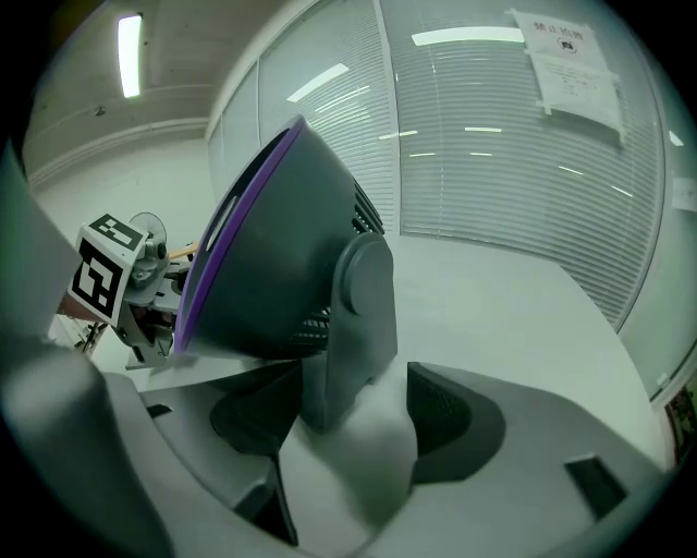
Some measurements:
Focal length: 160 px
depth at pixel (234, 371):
14.6cm
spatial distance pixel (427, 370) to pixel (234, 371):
18.8cm
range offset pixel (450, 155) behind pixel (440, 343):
27.2cm
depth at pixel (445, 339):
16.4cm
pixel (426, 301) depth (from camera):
23.4cm
